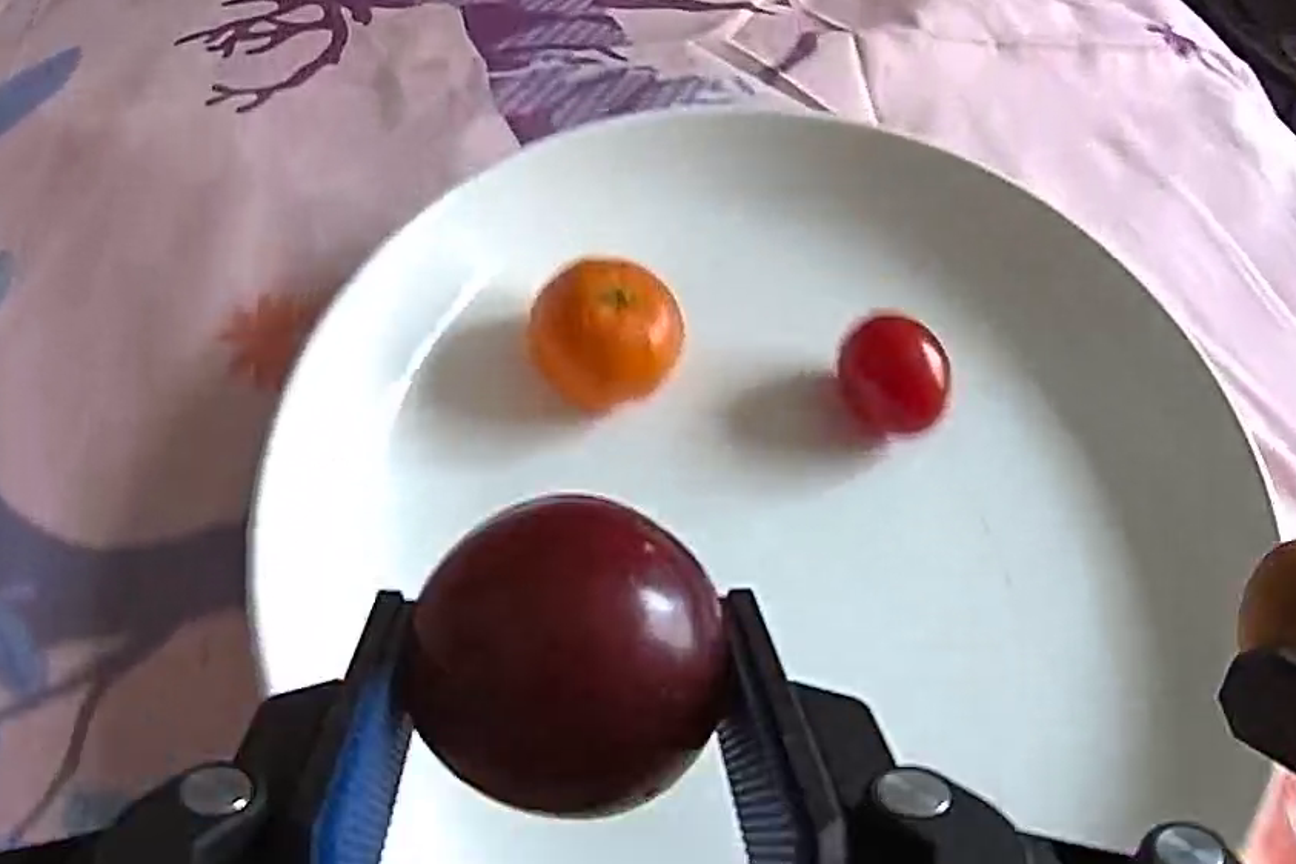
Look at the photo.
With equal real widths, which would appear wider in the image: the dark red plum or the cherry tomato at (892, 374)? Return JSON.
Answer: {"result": "the dark red plum"}
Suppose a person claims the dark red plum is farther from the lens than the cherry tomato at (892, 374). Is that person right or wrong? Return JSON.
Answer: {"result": "wrong"}
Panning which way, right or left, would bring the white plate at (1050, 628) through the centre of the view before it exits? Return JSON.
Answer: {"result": "right"}
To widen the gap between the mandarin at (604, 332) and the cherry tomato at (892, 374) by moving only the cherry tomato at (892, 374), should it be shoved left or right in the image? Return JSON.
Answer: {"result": "right"}
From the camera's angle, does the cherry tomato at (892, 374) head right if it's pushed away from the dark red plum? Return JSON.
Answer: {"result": "yes"}
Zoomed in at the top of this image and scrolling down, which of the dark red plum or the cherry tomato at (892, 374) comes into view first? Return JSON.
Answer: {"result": "the cherry tomato"}
